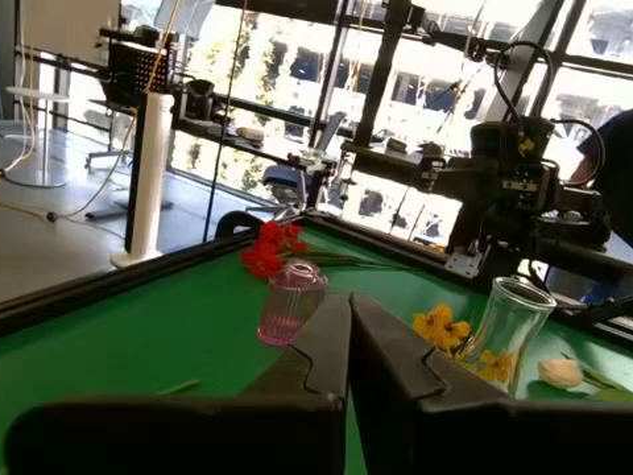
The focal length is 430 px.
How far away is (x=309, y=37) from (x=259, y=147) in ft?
5.52

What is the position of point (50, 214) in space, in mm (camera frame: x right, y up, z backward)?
(-1620, 141, -2531)

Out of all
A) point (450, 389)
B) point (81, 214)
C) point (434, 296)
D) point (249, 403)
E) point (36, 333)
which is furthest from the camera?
point (81, 214)

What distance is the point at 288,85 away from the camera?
3.57 m

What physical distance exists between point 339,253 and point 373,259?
0.210ft

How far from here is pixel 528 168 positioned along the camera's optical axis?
1.860ft

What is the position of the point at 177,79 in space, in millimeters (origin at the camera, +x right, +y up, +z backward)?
(-738, 834, -2237)

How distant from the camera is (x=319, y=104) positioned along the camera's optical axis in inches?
138.12

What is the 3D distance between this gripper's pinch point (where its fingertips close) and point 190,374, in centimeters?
29.0

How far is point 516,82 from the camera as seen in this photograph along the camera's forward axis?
1073mm

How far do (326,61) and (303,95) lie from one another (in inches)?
12.58

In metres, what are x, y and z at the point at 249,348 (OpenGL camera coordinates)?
(-0.066, -0.109, -0.416)

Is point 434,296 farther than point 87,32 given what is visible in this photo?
No

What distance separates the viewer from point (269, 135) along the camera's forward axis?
257.9 centimetres

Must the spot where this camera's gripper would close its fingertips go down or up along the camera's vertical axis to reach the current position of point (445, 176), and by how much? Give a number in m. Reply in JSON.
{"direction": "up", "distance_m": 0.105}

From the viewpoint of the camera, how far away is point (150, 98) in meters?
2.01

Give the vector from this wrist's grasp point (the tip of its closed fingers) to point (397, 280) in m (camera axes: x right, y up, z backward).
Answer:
(0.124, -0.049, -0.583)

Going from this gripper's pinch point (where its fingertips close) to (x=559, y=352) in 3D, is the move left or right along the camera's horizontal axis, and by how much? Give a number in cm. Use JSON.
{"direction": "right", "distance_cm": 32.4}

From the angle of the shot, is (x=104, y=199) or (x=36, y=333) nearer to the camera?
(x=36, y=333)

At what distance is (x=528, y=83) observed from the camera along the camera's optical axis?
1.10 m

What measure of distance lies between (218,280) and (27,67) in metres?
4.44

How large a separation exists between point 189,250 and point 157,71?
1.90 metres

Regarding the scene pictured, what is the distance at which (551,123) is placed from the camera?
0.58 metres

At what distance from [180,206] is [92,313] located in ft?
9.97

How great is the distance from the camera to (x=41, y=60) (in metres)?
3.67

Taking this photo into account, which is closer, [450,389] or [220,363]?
[450,389]

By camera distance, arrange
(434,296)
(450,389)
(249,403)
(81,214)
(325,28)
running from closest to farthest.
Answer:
(249,403) < (450,389) < (434,296) < (81,214) < (325,28)
